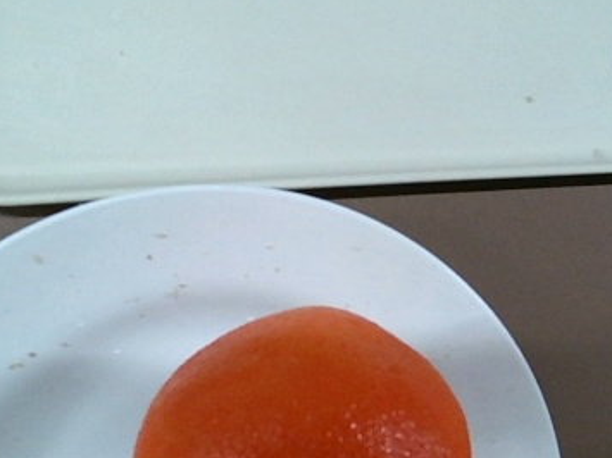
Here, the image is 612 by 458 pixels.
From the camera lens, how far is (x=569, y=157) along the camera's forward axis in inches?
9.97

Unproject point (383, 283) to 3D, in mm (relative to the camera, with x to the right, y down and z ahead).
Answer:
(25, 18, 211)

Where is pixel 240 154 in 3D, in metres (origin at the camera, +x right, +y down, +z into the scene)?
(-0.022, -0.025, 0.234)

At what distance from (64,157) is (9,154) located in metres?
0.017

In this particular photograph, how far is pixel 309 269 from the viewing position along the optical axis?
0.212 metres

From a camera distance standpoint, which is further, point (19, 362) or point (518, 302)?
point (518, 302)

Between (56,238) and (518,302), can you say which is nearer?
(56,238)

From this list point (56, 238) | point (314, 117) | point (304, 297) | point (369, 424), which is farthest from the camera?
point (314, 117)

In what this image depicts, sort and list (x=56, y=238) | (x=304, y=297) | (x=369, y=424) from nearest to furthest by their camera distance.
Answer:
(x=369, y=424) → (x=56, y=238) → (x=304, y=297)

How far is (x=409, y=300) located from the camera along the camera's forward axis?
0.697 ft

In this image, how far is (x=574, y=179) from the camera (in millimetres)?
255

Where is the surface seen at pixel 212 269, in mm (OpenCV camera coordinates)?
(-29, 13, 213)

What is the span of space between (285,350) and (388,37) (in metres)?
0.151

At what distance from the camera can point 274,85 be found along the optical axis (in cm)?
23.7

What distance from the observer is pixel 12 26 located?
0.224 m

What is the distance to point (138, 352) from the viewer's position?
0.716ft

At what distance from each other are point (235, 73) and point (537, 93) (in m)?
0.112

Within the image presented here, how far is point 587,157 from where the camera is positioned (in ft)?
0.833

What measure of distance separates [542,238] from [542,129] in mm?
41

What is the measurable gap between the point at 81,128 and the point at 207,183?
44mm

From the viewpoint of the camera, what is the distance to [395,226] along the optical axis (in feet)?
0.799

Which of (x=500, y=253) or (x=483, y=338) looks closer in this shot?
(x=483, y=338)

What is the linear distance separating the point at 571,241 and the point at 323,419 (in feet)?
0.559
